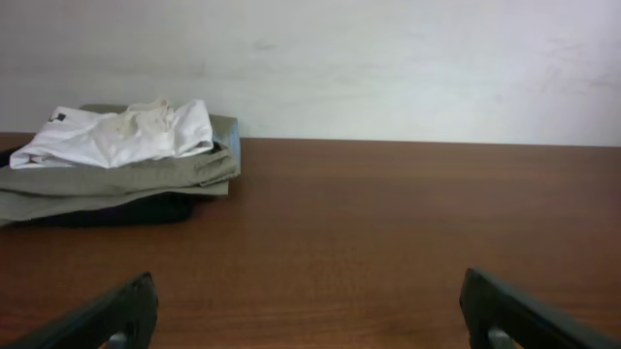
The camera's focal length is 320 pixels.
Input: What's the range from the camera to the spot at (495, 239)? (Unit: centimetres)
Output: 39.0
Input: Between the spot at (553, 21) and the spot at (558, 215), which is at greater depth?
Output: spot at (553, 21)
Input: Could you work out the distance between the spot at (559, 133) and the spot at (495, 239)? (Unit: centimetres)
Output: 43.8
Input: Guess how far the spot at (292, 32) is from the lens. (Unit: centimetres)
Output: 53.4
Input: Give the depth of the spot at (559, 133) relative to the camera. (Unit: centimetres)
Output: 66.2
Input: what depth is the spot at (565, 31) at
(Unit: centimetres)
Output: 55.7
